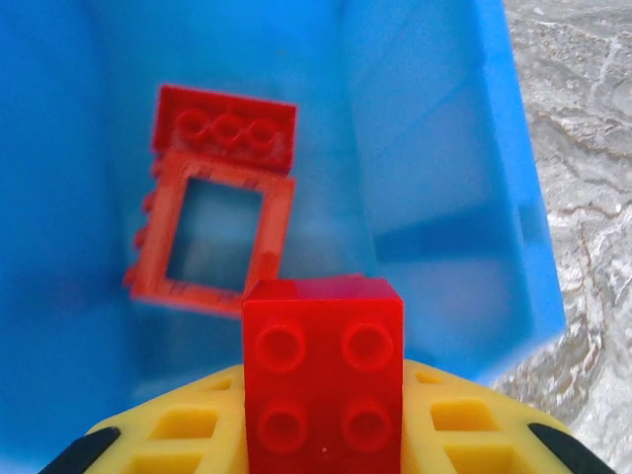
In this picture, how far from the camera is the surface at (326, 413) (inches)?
The surface at (326, 413) sits about 2.6 inches away.
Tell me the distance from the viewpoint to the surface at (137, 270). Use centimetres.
It's roughly 15.9 centimetres from the lens.
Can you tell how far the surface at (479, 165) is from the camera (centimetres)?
It's about 11.7 centimetres away.
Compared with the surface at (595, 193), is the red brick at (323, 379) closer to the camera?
Yep
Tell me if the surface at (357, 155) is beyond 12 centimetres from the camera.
Yep
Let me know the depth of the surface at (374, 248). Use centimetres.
About 20.1 centimetres.
